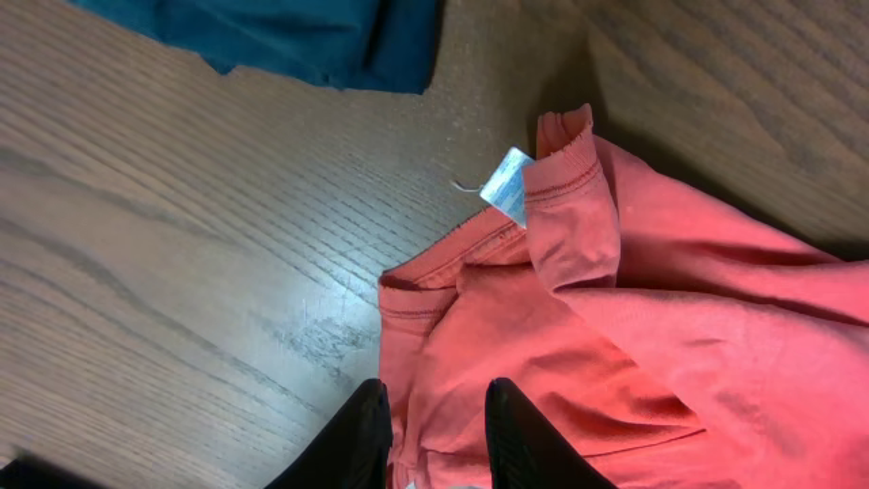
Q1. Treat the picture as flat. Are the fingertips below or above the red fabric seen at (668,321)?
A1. below

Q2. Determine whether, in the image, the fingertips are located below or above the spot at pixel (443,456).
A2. above

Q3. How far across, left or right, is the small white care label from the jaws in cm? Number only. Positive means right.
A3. +3.6

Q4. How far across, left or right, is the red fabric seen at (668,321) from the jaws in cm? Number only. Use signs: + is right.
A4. +11.9

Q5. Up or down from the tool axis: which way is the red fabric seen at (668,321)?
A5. down

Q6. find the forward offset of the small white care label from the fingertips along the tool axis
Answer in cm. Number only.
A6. 15.8

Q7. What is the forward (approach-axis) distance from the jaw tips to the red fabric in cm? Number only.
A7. 11.5

